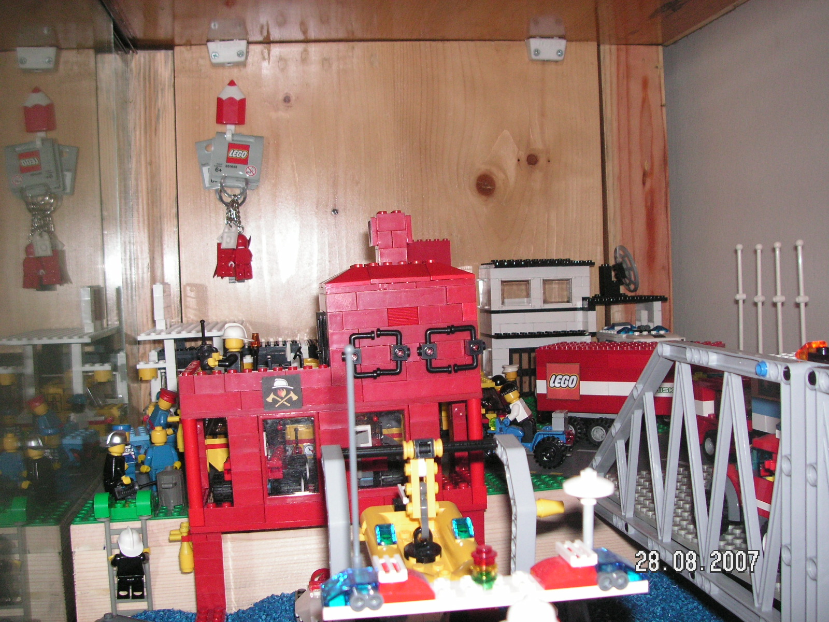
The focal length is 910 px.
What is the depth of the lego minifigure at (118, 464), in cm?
55.7
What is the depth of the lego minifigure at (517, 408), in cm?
63.2
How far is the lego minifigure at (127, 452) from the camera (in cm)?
59.2
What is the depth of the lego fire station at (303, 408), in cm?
51.1
